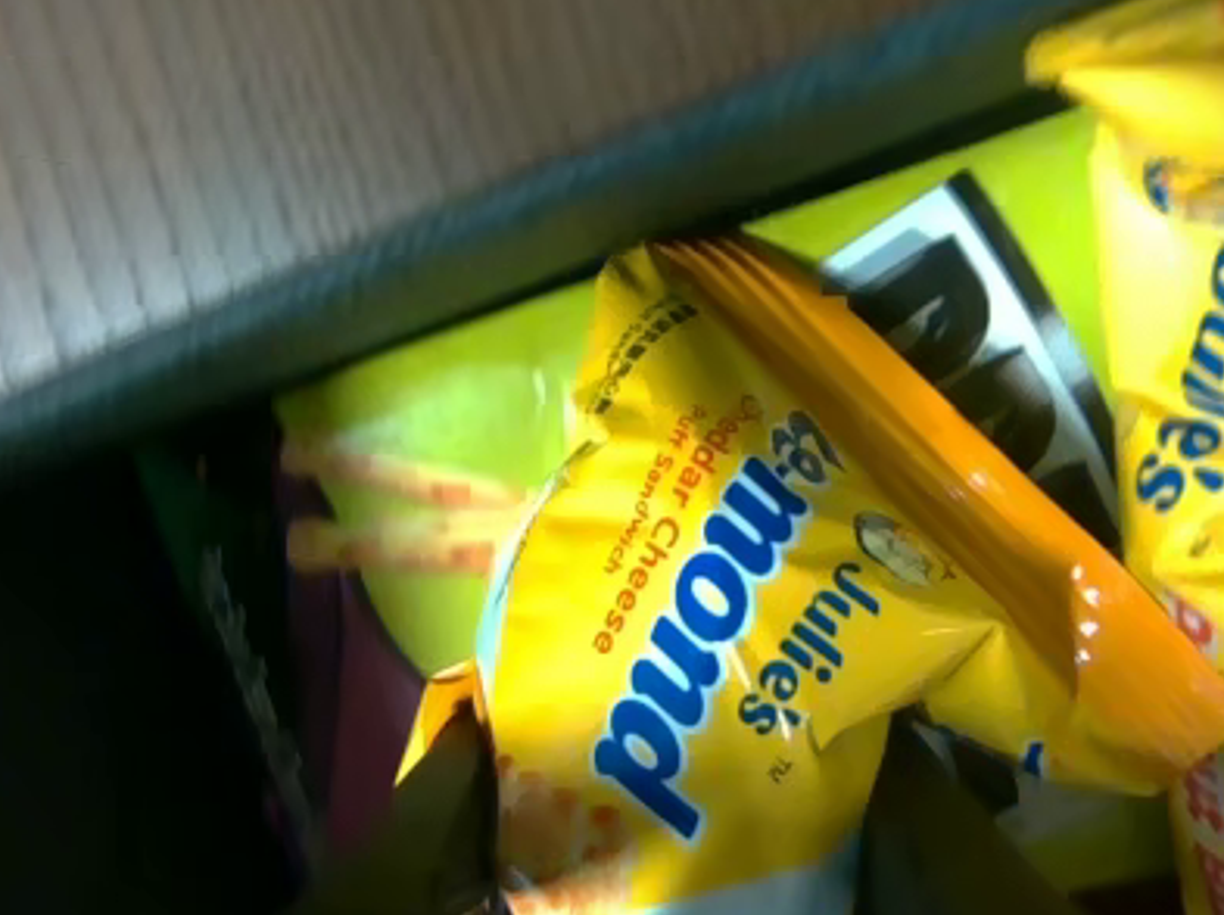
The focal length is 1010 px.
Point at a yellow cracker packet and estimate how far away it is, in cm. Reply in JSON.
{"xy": [789, 567], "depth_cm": 8.1}
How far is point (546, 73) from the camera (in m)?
0.132
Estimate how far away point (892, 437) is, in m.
0.085
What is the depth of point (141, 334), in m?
0.147
